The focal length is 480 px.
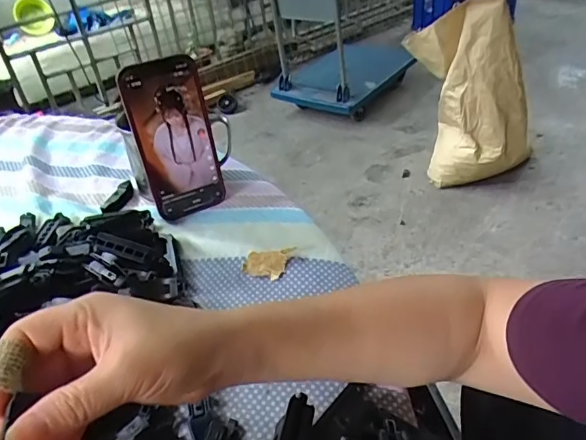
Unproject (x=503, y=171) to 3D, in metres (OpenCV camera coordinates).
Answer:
(0.886, -0.205, 2.037)

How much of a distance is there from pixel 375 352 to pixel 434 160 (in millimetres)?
1771

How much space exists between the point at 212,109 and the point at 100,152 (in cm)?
229.9

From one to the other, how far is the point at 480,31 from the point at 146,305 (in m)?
1.669

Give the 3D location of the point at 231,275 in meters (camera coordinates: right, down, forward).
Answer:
(-0.056, 0.051, 0.445)

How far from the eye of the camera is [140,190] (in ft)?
1.853

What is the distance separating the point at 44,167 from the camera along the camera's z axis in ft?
2.083

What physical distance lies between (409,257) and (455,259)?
15.0cm

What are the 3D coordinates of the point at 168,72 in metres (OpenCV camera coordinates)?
(-0.122, -0.144, 0.473)

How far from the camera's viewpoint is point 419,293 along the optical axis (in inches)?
13.30

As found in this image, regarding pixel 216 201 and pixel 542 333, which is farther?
pixel 216 201

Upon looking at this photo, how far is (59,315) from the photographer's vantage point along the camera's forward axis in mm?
238

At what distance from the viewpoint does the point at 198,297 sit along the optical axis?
428mm

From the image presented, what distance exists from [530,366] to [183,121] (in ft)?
1.238

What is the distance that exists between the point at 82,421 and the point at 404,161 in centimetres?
212.1

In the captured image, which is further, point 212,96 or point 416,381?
point 212,96

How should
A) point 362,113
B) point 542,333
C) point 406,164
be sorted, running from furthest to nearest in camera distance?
point 362,113 > point 406,164 > point 542,333

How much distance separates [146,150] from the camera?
1.609 ft

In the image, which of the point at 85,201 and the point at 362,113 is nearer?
the point at 85,201

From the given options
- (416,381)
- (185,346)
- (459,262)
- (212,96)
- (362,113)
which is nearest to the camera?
(185,346)

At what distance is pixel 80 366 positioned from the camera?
250 millimetres

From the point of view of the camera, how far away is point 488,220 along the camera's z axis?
1749 mm

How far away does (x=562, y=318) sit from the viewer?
28.7cm
